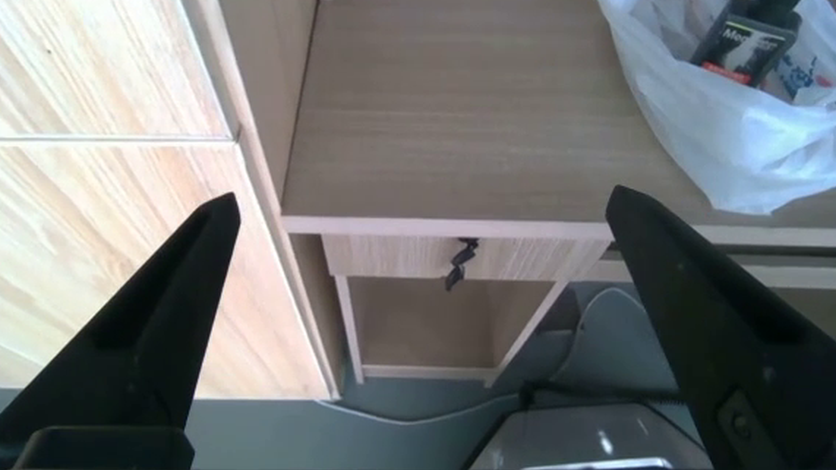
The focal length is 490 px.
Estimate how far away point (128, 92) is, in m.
0.290
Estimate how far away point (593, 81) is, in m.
0.520
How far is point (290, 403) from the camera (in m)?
1.014
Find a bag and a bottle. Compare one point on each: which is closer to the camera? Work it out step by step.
Bag: at (751, 139), depth: about 36.1 cm
Bottle: at (748, 40), depth: about 43.0 cm
Depths: 36.1 < 43.0
Closer to the camera: bag
